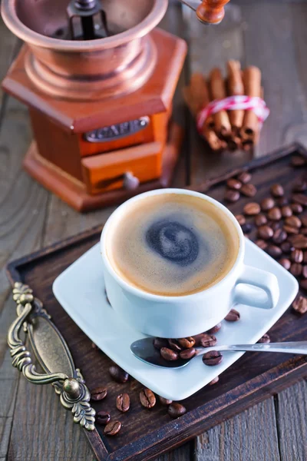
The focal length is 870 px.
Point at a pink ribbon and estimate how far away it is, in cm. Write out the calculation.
Pixel: (234, 106)
Edge pixels: (198, 113), (265, 104)
Apparent size = √((265 - 198)² + (113 - 104)²) = 68 px
Physical size ≈ 5.5 cm
Distance = focal length × physical size / apparent size = 870 × 5.5 / 68 = 70.4 cm
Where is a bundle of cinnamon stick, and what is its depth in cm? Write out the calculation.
Pixel: (224, 120)
Edge pixels: (219, 68), (234, 150)
Apparent size = √((234 - 219)² + (150 - 68)²) = 83 px
Physical size ≈ 6.8 cm
Distance = focal length × physical size / apparent size = 870 × 6.8 / 83 = 71.3 cm
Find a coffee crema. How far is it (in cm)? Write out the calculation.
Pixel: (173, 243)
Edge pixels: (107, 245), (239, 243)
Apparent size = √((239 - 107)² + (245 - 243)²) = 132 px
Physical size ≈ 8.3 cm
Distance = focal length × physical size / apparent size = 870 × 8.3 / 132 = 54.7 cm
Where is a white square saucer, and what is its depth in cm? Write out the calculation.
Pixel: (120, 334)
Edge pixels: (64, 309), (267, 329)
Apparent size = √((267 - 64)² + (329 - 309)²) = 204 px
Physical size ≈ 13.3 cm
Distance = focal length × physical size / apparent size = 870 × 13.3 / 204 = 56.7 cm
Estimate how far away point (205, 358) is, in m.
0.55
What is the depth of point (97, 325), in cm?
57.1
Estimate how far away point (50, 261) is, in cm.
62.2
